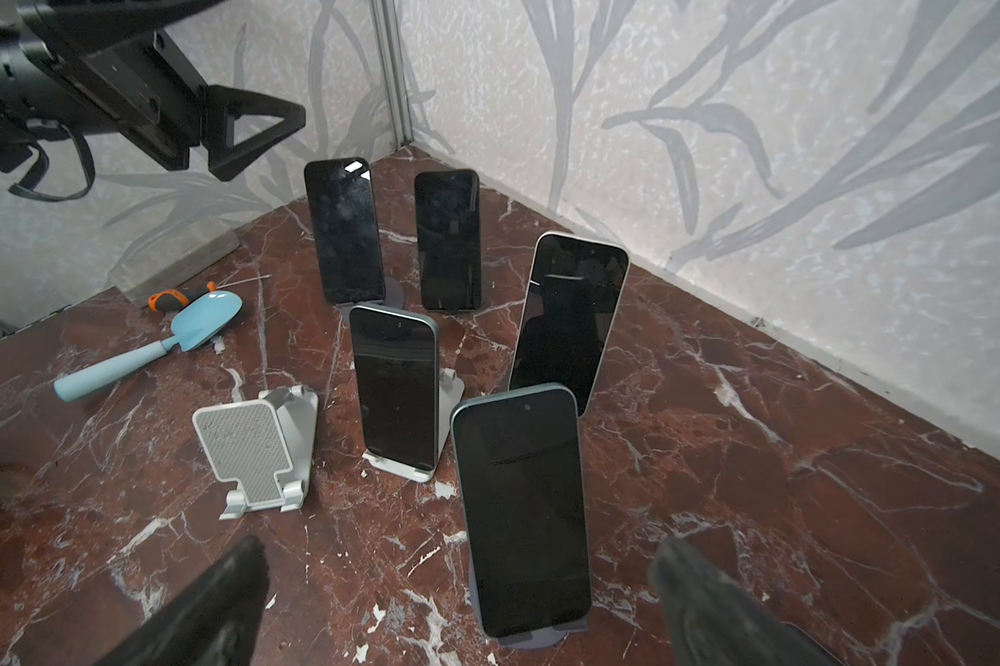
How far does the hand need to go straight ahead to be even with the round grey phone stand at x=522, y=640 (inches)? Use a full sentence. The gripper's remaining advance to be level with the round grey phone stand at x=522, y=640 is 2.8 in.
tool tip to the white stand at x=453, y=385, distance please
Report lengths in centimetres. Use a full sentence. The separation between the fingertips and the white stand at x=453, y=385 measures 31.9 cm.
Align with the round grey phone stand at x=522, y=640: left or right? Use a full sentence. From the hand's current position, the round grey phone stand at x=522, y=640 is to the right.
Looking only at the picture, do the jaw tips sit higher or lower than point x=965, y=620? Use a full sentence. In the picture, the jaw tips appear higher than point x=965, y=620.
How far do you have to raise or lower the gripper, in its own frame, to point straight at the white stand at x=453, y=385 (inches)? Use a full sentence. The up/down move of the end effector in its own frame that lines it up with the white stand at x=453, y=385 is 5.7 in down.
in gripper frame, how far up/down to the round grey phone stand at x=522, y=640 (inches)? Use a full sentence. The gripper's vertical error to the round grey phone stand at x=522, y=640, expressed in its own frame, is 7.0 in down.
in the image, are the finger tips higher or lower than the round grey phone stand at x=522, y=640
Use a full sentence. In the image, the finger tips appear higher than the round grey phone stand at x=522, y=640.
